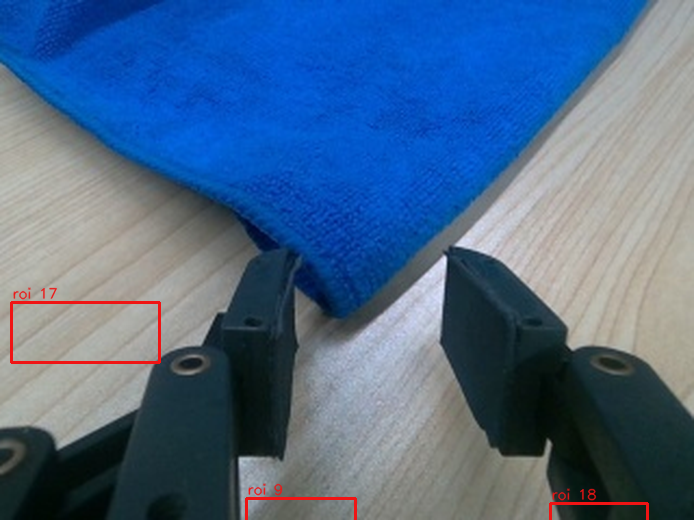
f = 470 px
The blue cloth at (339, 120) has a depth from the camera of 150 millimetres.
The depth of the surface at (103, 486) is 60 millimetres.
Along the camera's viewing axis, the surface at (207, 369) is 67 millimetres out.
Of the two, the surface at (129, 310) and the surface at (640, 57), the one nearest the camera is the surface at (129, 310).
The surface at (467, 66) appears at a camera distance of 168 millimetres.
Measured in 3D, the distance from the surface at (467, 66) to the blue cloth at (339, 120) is 54 millimetres.
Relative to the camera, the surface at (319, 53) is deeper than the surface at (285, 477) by 69 millimetres.
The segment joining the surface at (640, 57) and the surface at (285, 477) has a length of 191 millimetres.
